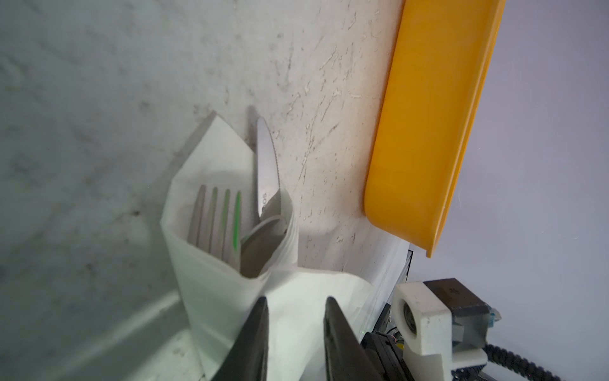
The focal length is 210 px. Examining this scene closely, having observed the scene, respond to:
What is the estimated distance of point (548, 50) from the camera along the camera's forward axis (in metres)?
0.396

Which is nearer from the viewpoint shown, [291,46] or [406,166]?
[291,46]

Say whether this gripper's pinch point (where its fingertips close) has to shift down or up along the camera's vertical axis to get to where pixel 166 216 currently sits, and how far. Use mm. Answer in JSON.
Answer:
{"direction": "up", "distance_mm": 42}

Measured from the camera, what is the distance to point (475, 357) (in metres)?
0.134

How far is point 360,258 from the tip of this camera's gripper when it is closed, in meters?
0.176

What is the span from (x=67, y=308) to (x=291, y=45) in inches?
4.51

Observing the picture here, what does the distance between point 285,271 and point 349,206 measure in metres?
0.102

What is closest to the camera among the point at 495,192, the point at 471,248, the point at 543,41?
the point at 543,41

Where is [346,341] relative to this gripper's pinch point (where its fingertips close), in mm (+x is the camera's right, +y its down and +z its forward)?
(16, -5, -26)

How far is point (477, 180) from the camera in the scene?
0.508 meters

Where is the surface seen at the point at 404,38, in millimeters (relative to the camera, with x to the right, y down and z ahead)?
(88, -116, 178)

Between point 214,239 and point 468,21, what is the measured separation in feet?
0.666

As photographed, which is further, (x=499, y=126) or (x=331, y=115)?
(x=499, y=126)

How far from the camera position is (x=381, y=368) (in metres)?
0.166

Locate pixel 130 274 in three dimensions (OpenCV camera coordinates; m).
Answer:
(-0.052, 0.025, 0.066)

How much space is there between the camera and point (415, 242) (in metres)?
0.183

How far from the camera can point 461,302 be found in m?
0.134

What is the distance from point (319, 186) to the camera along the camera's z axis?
5.64 inches

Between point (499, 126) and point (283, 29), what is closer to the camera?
point (283, 29)

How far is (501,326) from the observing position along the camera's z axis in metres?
0.553

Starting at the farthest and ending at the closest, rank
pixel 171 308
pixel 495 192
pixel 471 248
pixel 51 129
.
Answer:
pixel 471 248 → pixel 495 192 → pixel 171 308 → pixel 51 129

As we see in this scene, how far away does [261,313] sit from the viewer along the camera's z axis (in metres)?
0.080

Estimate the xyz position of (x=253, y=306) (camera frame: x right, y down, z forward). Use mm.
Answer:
(-18, 44, 85)

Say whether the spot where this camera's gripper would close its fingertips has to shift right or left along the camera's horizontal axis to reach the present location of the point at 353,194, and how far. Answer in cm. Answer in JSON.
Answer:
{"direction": "right", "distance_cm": 5.0}

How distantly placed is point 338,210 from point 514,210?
54.6 centimetres

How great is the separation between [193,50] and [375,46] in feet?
0.477

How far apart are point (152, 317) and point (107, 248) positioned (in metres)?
0.031
